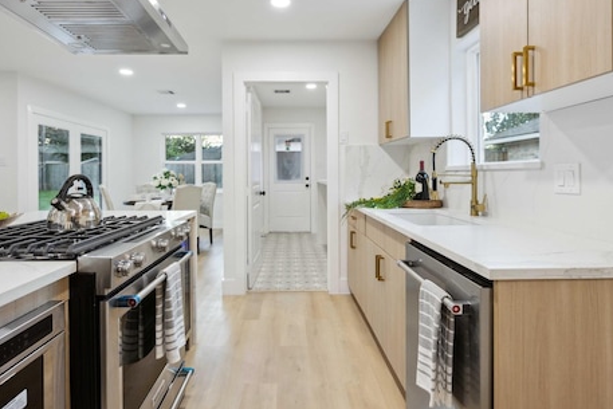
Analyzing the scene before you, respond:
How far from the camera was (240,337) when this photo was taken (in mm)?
2729

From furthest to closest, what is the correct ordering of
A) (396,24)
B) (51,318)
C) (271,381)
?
(396,24) > (271,381) > (51,318)

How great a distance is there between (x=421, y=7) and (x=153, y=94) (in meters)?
4.74

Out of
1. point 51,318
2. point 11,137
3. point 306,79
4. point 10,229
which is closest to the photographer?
point 51,318

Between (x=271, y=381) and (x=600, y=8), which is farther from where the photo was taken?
(x=271, y=381)

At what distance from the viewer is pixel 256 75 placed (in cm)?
353

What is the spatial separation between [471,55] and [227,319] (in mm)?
2648

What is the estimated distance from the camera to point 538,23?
1.27 metres

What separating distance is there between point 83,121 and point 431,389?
6.95 m

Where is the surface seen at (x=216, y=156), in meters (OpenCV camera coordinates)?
(-1.96, -1.06, 8.36)

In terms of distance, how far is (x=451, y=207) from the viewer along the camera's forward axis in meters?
2.74

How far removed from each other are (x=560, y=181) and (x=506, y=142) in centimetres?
69

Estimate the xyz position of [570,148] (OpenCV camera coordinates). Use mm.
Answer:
(1048, -228, 1575)

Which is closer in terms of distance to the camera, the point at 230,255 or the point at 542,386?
the point at 542,386

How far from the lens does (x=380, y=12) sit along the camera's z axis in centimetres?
298

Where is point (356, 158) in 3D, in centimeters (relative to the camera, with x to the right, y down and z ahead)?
(46, -43, 362)

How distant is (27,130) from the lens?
510cm

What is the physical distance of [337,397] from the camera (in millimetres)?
2027

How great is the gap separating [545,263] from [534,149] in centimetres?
114

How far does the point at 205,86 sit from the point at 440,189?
3925mm

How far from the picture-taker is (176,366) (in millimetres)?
1857

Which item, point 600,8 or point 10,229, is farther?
point 10,229

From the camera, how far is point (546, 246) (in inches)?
53.4
